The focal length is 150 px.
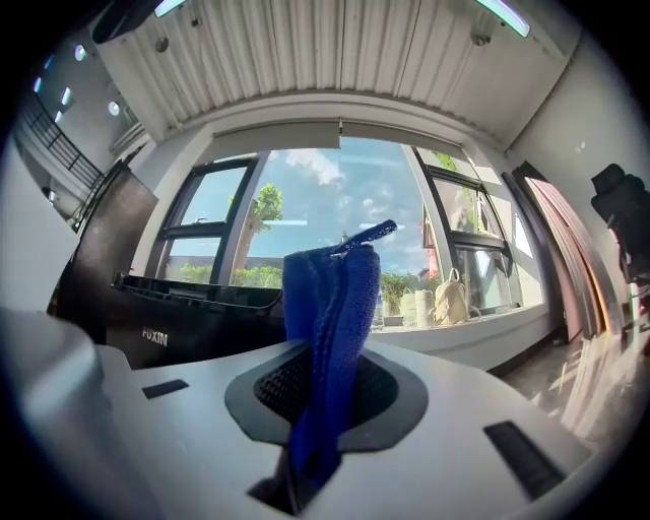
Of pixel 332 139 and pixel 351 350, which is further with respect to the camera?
pixel 332 139

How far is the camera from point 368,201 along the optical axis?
4.172ft

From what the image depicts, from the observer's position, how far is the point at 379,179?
1368 millimetres

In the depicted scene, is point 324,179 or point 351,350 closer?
point 351,350

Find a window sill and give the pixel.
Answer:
(448, 330)

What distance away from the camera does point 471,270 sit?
1221 mm

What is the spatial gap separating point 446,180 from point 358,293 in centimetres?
209.7

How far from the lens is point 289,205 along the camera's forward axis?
3.982 feet

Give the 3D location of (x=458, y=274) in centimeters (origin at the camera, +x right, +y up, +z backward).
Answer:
(76.6, -7.8, -74.4)

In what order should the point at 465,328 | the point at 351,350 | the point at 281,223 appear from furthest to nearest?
the point at 281,223
the point at 465,328
the point at 351,350

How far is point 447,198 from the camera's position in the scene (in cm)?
136.2

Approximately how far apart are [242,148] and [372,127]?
5.018ft

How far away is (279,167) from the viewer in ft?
4.481

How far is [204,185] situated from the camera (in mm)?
1318

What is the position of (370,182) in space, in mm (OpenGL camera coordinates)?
(397, 760, -1346)

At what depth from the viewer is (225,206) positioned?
1.200 meters

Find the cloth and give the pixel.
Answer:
(327, 344)

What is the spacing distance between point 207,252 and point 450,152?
287.6 centimetres

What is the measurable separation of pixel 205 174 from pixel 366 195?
182.7 cm
